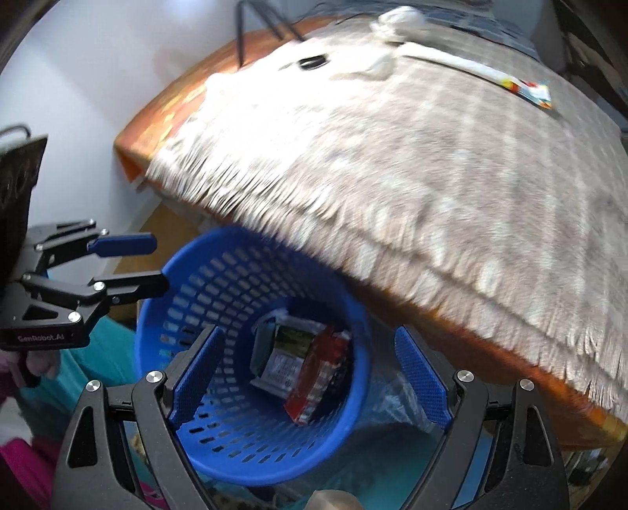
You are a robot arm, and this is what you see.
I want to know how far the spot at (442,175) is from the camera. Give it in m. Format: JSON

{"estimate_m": 0.131}

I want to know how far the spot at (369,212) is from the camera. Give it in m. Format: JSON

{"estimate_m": 0.135}

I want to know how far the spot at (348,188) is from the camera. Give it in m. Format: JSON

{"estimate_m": 0.145}

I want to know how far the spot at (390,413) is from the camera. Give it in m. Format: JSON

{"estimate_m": 0.317}

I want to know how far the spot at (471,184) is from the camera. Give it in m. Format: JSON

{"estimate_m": 0.123}

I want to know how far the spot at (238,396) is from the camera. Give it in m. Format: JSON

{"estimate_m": 0.321}

